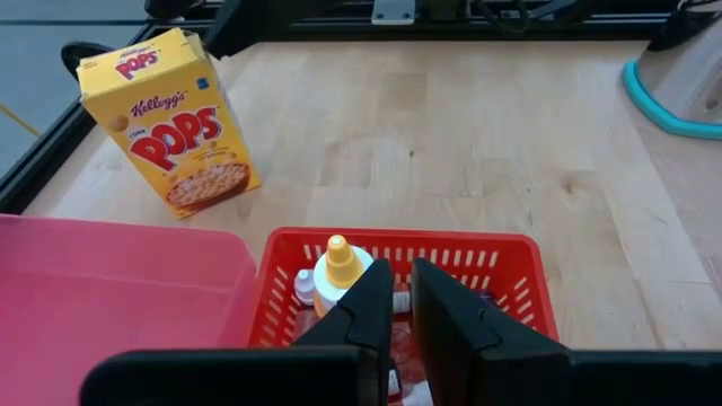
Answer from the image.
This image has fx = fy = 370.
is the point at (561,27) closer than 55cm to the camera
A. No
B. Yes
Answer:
B. Yes
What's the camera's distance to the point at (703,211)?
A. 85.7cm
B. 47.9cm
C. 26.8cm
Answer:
C. 26.8cm
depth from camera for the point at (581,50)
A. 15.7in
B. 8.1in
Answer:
A. 15.7in
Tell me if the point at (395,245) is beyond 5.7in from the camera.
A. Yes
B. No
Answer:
A. Yes
